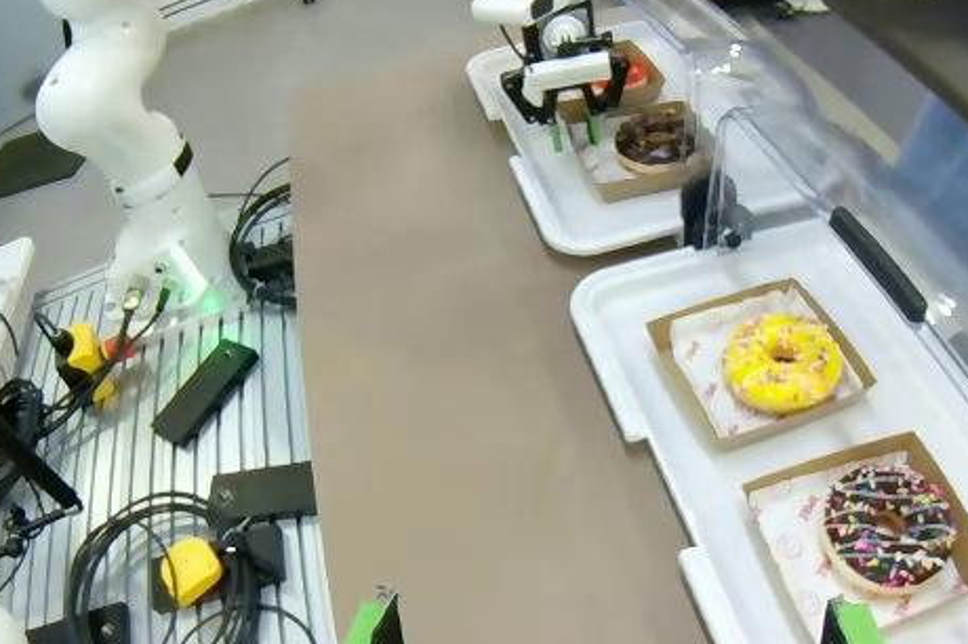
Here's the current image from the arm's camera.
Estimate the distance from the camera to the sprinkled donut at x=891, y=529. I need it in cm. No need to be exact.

48

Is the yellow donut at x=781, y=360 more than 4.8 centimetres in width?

Yes.

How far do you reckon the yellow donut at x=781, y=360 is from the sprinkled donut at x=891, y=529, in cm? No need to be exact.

17

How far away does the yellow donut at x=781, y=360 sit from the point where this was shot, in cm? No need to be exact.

59

